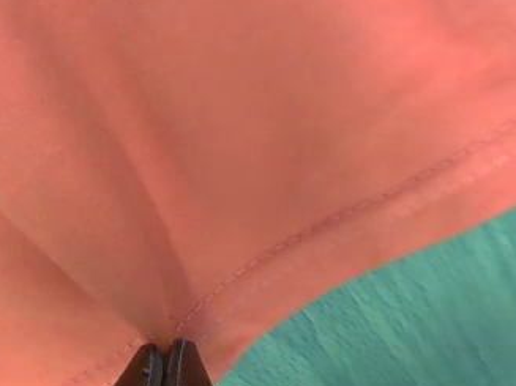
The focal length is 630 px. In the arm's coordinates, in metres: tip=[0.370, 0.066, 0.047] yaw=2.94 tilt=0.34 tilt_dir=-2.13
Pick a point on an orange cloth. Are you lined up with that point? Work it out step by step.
Orange cloth: at (10, 136)
Spot straight below the gripper: (162, 310)
Offset right in the image: about -0.031 m
Offset up in the image: about 0.051 m
Image right, in the arm's axes = (cos(yaw), sin(yaw)) = (cos(2.94), sin(2.94)) = (-0.980, 0.200)
Image up, in the arm's axes = (-sin(yaw), cos(yaw)) = (-0.200, -0.980)
Move = offset right * image right + offset up * image up = -0.031 * (-0.980, 0.200) + 0.051 * (-0.200, -0.980) = (0.020, -0.056) m
Target = tip + move = (0.370, 0.066) + (0.020, -0.056) = (0.390, 0.010) m
Distance to move = sqrt(0.020^2 + (-0.056)^2) = 0.059 m
Lined up (within 0.02 m)? 0.059 >= 0.02, so no
